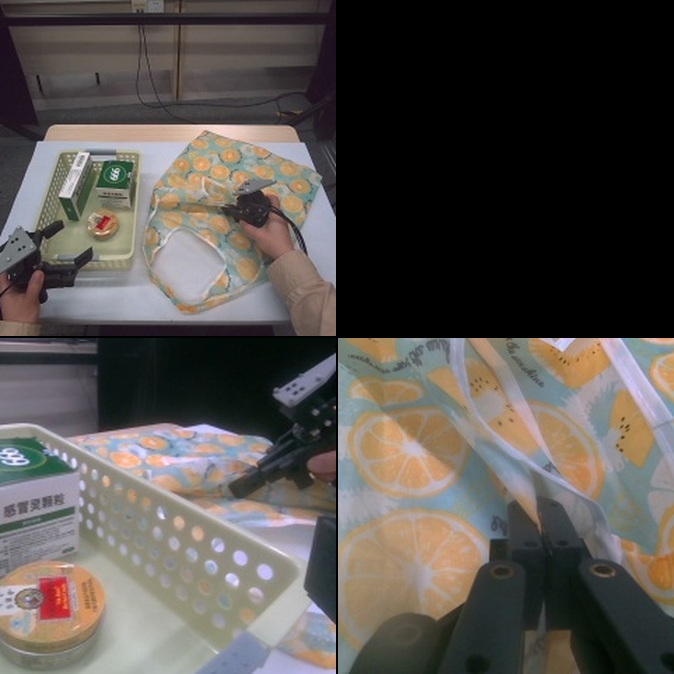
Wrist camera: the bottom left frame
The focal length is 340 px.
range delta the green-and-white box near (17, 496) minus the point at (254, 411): -91.3cm
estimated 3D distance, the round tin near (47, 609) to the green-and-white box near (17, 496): 7.9cm
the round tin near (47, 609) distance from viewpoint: 19.3cm
